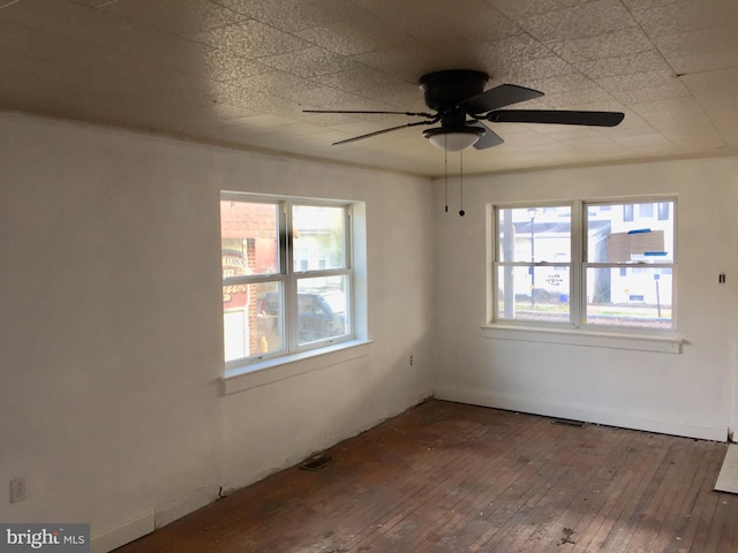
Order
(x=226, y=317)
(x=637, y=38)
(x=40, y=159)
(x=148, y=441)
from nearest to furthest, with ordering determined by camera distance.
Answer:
(x=637, y=38) → (x=40, y=159) → (x=148, y=441) → (x=226, y=317)

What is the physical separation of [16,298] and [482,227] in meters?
4.14

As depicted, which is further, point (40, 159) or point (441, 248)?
point (441, 248)

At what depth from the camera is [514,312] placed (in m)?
5.84

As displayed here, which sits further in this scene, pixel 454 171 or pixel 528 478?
pixel 454 171

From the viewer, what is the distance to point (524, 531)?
3355mm

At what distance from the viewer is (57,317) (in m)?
2.96

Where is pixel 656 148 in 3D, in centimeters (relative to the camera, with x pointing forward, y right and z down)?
(430, 210, -94)

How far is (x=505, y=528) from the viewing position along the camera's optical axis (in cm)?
340

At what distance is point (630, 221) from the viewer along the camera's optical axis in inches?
205

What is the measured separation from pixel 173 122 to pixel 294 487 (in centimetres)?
247

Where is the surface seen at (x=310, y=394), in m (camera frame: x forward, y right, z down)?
(4.55, -0.45, 0.92)

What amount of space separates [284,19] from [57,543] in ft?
9.06

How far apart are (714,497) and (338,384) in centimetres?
274

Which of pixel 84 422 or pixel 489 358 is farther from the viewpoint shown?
pixel 489 358

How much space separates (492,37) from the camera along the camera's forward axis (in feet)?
6.31

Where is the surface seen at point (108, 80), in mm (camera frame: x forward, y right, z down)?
(2340, -1036, -783)

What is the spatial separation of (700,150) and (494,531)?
126 inches

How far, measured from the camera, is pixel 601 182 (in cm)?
514

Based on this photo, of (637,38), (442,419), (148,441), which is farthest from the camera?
(442,419)

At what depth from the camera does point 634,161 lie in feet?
16.2

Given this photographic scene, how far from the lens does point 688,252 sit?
4.83 meters

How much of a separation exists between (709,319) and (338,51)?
13.5ft
